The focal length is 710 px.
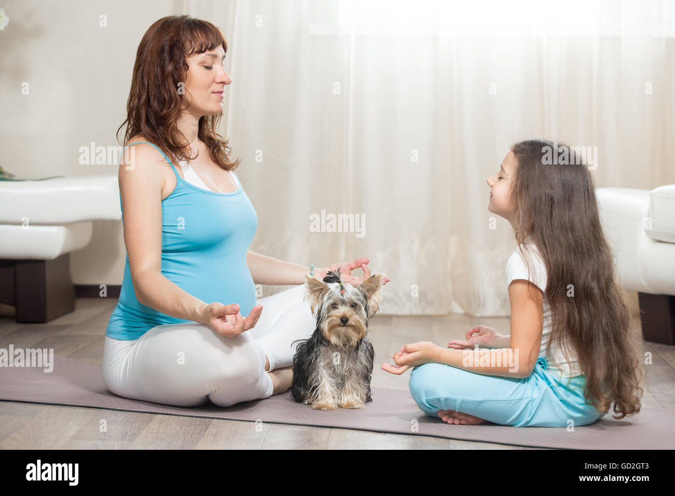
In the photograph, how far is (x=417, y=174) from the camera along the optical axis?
11.6 ft

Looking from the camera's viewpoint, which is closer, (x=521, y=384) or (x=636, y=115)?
(x=521, y=384)

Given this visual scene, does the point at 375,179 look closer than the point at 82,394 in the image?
No

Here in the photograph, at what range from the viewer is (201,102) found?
205 centimetres

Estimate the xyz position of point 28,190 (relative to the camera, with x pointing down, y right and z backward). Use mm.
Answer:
(-249, -1344, -3090)

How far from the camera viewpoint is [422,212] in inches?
140

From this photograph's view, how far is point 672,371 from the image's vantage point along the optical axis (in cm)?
246

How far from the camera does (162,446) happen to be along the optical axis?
174 cm

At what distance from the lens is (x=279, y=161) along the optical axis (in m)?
3.60

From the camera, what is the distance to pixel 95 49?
3768 mm

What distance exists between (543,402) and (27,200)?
235cm

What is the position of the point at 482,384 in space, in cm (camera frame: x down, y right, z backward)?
(35, 37, -180)

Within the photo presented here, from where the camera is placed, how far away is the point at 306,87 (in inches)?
140

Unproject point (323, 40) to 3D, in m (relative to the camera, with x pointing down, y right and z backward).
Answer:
(-1.03, -0.07, -3.54)

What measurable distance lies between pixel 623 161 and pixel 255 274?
2051 millimetres

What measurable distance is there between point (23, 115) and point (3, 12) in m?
0.58

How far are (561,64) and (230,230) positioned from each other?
2108 millimetres

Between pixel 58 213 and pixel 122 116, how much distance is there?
85cm

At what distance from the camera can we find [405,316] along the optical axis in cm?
351

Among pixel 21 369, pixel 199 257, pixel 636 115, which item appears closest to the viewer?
pixel 199 257

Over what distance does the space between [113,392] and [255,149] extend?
177 centimetres
